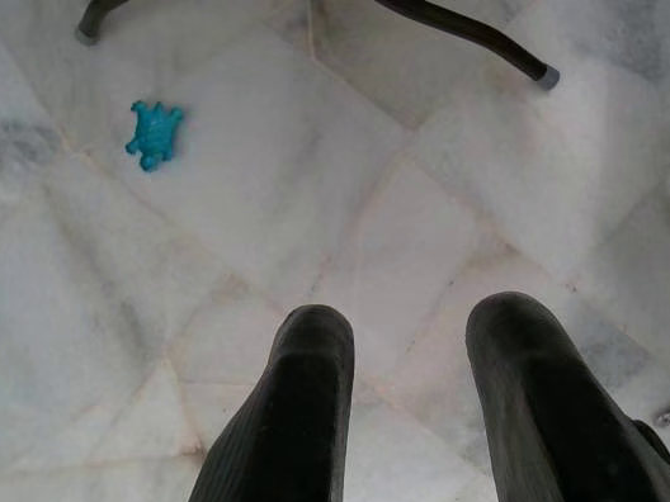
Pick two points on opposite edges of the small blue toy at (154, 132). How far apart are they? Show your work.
Real span ≈ 9.5 cm
Endpoints: (148, 171), (159, 102)
Span in pixels = √((159 - 148)² + (171 - 102)²) = 70 px
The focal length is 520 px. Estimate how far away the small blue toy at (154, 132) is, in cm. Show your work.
Depth = focal length × real span / span in pixels = 520 × 9.5 / 70 = 70.6 cm
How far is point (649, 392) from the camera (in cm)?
63.2
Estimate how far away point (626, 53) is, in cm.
64.9
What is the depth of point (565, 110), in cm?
65.4
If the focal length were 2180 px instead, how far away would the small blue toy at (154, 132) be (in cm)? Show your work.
Depth = focal length × real span / span in pixels = 2180 × 9.5 / 70 = 295.9 cm
